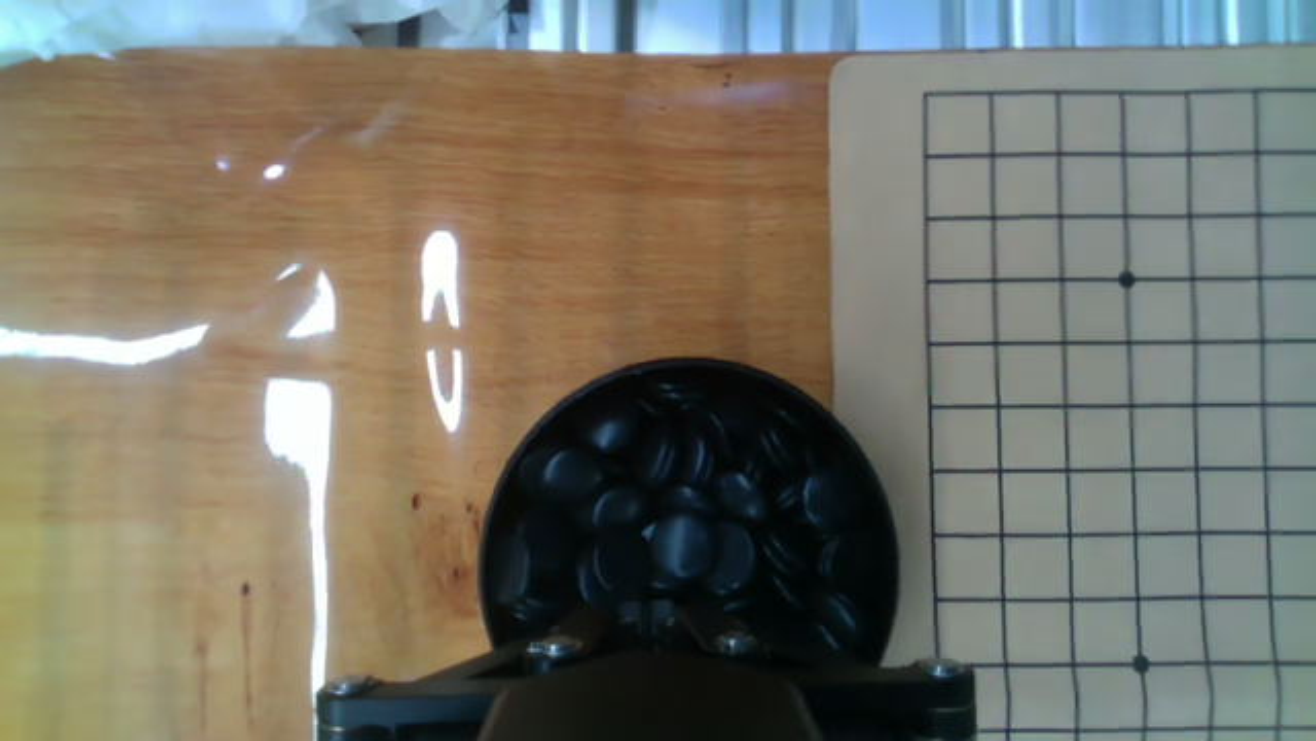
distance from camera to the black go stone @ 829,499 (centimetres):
30
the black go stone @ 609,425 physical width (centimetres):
2
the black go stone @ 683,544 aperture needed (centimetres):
2
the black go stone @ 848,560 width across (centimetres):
2
